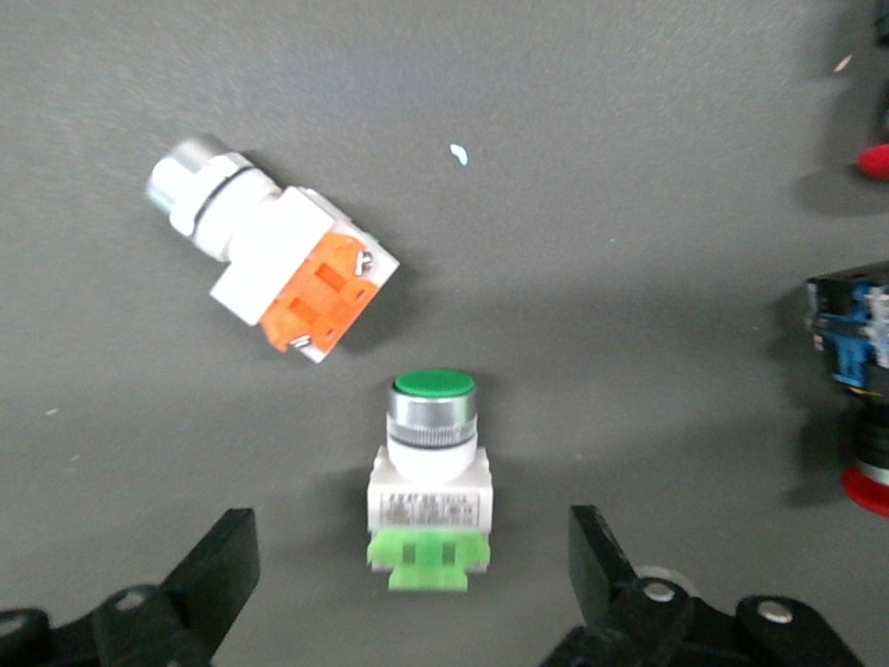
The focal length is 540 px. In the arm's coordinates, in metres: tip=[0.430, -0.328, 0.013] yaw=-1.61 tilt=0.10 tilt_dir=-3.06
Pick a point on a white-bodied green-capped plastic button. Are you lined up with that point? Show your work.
White-bodied green-capped plastic button: at (428, 480)
Going straight down, the gripper lands at: (414, 543)
Offset right in the image ≈ 0.005 m
Offset up in the image ≈ 0.021 m
Image right, in the arm's axes = (cos(yaw), sin(yaw)) = (cos(-1.61), sin(-1.61)) = (-0.039, -0.999)
Image up, in the arm's axes = (-sin(yaw), cos(yaw)) = (0.999, -0.039)
Move = offset right · image right + offset up · image up = 0.005 · (-0.039, -0.999) + 0.021 · (0.999, -0.039) = (0.021, -0.006) m
Goal = tip + move = (0.430, -0.328) + (0.021, -0.006) = (0.451, -0.334) m
Distance to move = √(0.021² + (-0.006)²) = 0.022 m
Lined up (within 0.02 m)? 0.022 ≥ 0.02, so no
